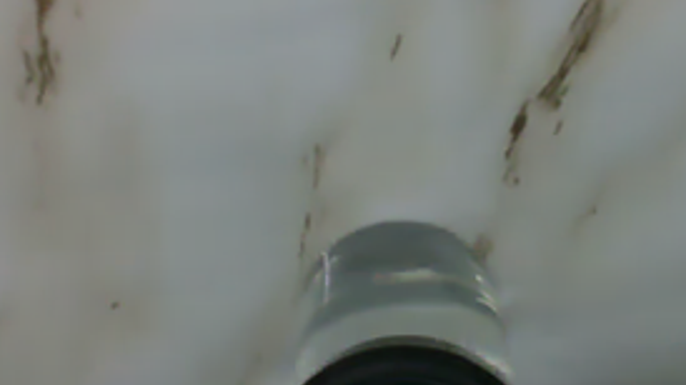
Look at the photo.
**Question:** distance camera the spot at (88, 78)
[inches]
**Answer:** 13.4 in

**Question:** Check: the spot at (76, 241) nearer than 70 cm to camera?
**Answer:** yes

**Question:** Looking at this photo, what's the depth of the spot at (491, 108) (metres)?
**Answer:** 0.346 m

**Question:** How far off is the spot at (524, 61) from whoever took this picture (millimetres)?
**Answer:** 338 mm

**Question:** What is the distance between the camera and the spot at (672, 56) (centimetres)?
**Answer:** 33.8 cm

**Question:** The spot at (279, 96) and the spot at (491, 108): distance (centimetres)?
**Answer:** 6.5 cm

